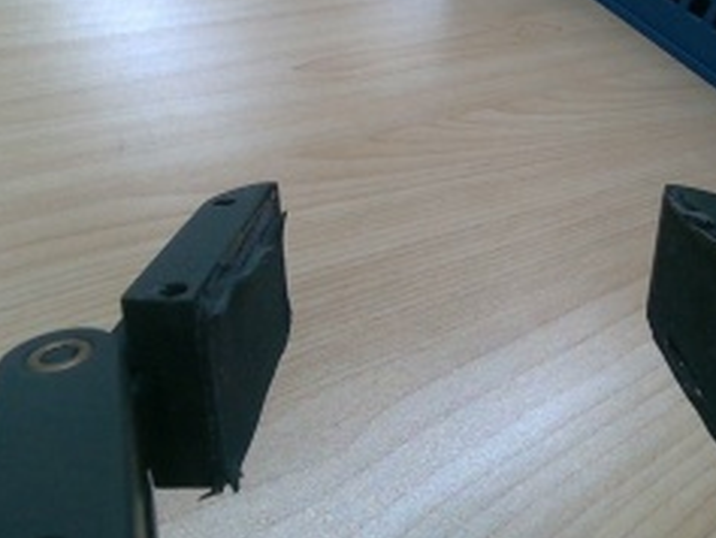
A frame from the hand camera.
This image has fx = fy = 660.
From the viewpoint of this photo, pixel (x=34, y=303) is 19.6 centimeters away.
Pixel (x=484, y=473) has a depth from the camera of 17.4 centimeters.
Pixel (x=629, y=291) sits 22.1 centimeters from the camera.
Of the two, pixel (x=457, y=228) and pixel (x=487, y=448), the one nearest the camera is pixel (x=487, y=448).
Seen from the camera, pixel (x=333, y=448) lies at a depth of 17.5 centimeters.
Taking depth into account, pixel (x=629, y=291) and pixel (x=484, y=473) are 9.0 centimeters apart.
The range from the camera to pixel (x=602, y=43) is 33.7 centimeters.
The straight-line distance between pixel (x=457, y=228) and pixel (x=487, y=448) is 8.4 centimeters.
